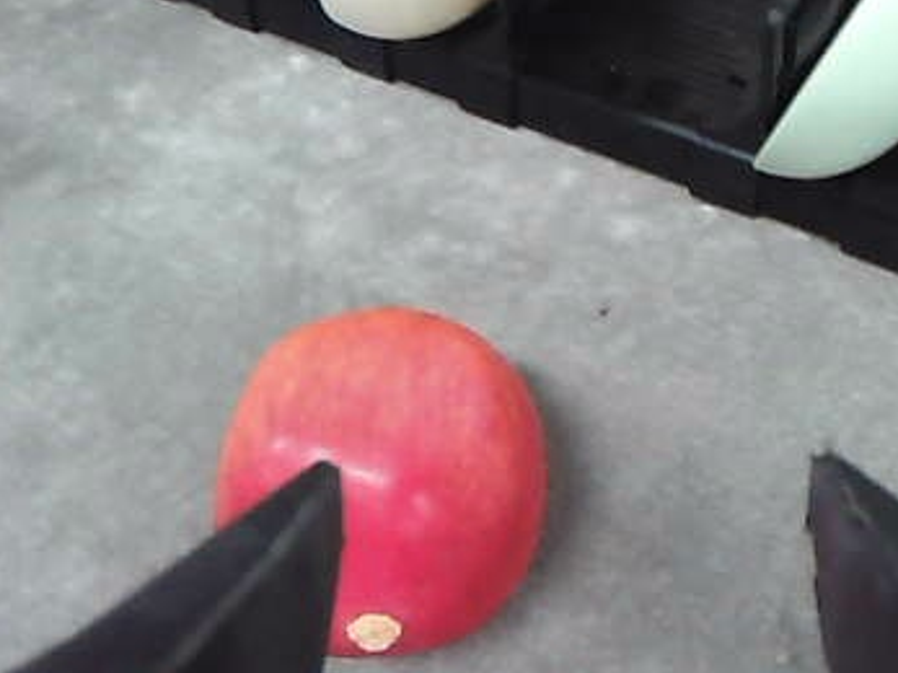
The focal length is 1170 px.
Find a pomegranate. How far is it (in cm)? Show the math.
Position in the image: (399, 456)
Opposite edges: (275, 342), (505, 603)
Apparent size = √((505 - 275)² + (603 - 342)²) = 348 px
True size ≈ 8.0 cm
Distance = focal length · true size / apparent size = 1170 · 8.0 / 348 = 26.9 cm
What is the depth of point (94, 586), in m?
0.312
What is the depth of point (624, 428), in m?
0.322
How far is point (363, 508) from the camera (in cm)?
24.3
